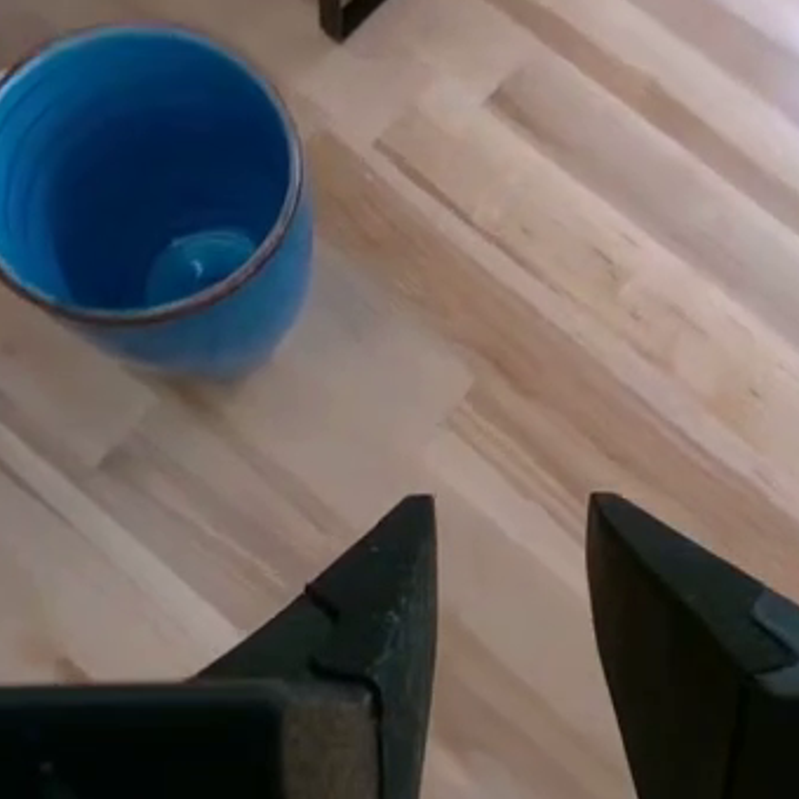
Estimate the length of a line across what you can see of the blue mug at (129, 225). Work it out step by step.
Actual size ≈ 8.5 cm
Endpoints: (67, 322), (236, 60)
Size in pixels = sqrt((236 - 67)^2 + (322 - 60)^2) = 312 px
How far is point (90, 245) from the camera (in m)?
0.252
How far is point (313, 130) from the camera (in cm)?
31.8
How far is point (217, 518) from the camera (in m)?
0.280
